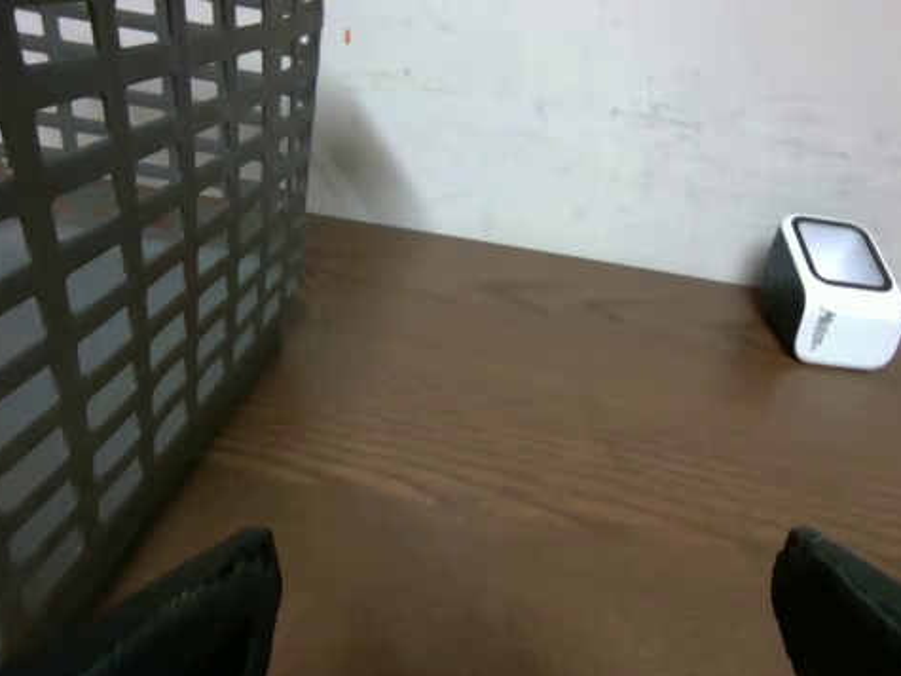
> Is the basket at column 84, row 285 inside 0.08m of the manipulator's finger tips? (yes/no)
no
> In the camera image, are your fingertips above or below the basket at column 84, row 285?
below
